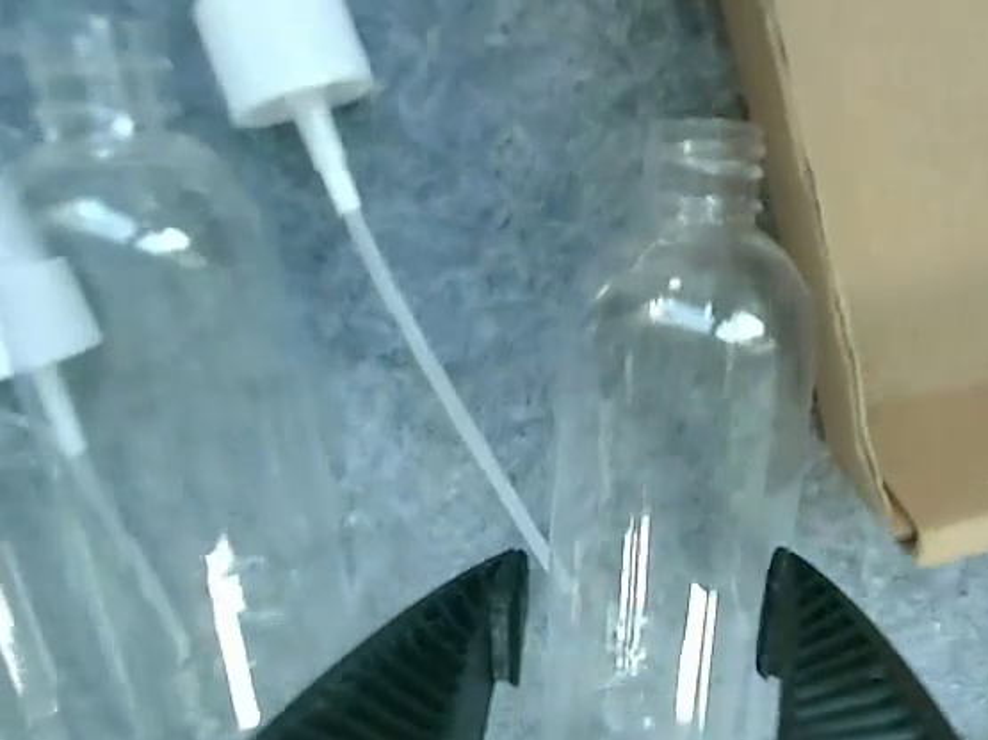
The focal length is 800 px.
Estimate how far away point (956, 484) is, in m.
0.127
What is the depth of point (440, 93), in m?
0.140
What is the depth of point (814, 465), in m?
0.159
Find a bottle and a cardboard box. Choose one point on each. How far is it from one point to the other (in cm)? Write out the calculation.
Bottle: at (684, 447), depth ≈ 15.8 cm
Cardboard box: at (944, 214), depth ≈ 14.4 cm
Offset in the image plane ≈ 6.2 cm
Depth offset = 15.8 - 14.4 = 1.4 cm
Total distance = sqrt(offset in the image plane^2 + depth offset^2) = sqrt(6.2^2 + 1.4^2) = 6.4 cm
